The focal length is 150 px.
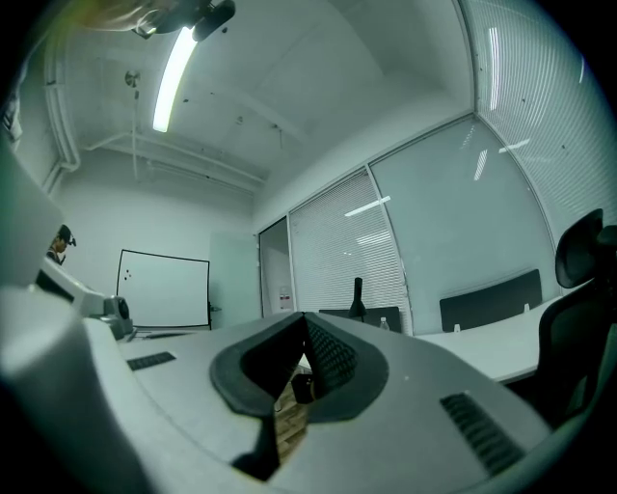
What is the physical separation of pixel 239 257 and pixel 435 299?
2597mm

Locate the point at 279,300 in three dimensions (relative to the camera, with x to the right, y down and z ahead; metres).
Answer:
(-0.528, 0.982, 2.451)

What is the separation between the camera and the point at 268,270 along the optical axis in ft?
8.37

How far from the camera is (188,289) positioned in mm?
1502

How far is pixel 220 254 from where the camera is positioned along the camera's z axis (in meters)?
2.16

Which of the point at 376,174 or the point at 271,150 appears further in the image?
the point at 271,150

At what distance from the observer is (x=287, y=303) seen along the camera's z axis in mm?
2327

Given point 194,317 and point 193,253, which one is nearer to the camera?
point 194,317

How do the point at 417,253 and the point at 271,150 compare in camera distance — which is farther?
the point at 271,150

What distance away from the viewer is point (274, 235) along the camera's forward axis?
2.48 m

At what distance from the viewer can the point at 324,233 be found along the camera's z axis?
1.61m

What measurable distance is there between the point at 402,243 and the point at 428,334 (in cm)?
72.9

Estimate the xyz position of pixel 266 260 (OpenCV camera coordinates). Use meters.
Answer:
(-0.758, 0.287, 2.535)

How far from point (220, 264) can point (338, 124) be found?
270.8cm

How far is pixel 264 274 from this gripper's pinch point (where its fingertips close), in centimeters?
254.9

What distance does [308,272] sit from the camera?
1689 millimetres

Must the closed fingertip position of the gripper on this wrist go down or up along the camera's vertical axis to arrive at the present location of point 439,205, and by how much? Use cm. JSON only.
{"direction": "up", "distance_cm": 35.8}

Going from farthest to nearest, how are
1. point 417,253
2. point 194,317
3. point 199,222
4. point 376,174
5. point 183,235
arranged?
point 199,222 > point 183,235 > point 194,317 > point 376,174 > point 417,253

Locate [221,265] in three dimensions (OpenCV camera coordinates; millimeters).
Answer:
(-1406, 335, 2120)

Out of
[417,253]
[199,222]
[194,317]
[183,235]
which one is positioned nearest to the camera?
[417,253]

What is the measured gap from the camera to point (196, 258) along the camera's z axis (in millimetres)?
1926

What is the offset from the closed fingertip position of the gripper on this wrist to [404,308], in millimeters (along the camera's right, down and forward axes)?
(743, 436, 851)

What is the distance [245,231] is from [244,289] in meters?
1.07

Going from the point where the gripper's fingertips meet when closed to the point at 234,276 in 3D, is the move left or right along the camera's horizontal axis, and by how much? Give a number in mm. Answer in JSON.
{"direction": "left", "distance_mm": 1201}

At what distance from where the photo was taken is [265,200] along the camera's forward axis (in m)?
2.58

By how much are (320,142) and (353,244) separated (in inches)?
60.77

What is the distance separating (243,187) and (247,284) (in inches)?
75.62
